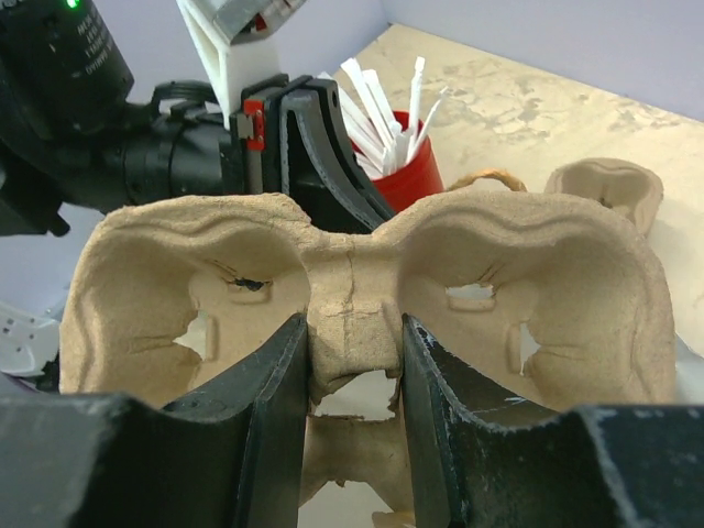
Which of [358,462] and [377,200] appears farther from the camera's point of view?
[377,200]

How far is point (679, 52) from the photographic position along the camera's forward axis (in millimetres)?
487

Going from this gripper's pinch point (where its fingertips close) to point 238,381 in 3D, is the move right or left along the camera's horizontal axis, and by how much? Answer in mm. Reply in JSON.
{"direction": "left", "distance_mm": 23}

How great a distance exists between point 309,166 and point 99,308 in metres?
0.102

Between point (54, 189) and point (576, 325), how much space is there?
0.258 meters

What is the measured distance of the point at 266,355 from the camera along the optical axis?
10.2cm

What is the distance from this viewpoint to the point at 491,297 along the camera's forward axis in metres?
0.164

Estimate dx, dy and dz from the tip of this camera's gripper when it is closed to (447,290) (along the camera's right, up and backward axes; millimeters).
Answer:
(34, 10, -13)

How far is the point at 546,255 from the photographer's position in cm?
14.6

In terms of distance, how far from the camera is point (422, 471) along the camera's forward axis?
100mm

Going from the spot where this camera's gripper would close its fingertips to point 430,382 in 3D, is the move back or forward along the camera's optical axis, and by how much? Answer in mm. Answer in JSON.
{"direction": "back", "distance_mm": 61}

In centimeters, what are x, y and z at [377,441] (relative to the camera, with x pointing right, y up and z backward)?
(0.5, -5.2, -13.1)

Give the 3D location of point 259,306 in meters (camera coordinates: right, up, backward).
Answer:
(-0.040, -0.014, -0.169)

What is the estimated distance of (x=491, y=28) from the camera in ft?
2.236

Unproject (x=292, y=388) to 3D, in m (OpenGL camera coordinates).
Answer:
(-0.016, -0.028, -0.102)

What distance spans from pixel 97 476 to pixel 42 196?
0.246 metres

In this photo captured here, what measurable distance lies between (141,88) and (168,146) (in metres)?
0.608

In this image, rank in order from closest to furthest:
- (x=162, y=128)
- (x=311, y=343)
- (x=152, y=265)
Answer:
(x=311, y=343)
(x=152, y=265)
(x=162, y=128)

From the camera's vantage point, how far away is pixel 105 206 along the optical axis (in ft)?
0.732

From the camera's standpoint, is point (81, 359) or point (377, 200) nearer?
point (81, 359)

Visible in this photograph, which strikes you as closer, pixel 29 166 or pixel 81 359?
pixel 81 359

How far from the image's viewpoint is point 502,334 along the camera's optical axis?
0.540 feet

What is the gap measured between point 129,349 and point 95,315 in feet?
0.058

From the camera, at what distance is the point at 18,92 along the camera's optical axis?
6.66 inches

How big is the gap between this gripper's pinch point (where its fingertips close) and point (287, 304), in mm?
33

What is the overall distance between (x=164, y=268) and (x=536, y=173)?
524 mm

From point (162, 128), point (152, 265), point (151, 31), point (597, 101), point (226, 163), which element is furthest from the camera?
point (151, 31)
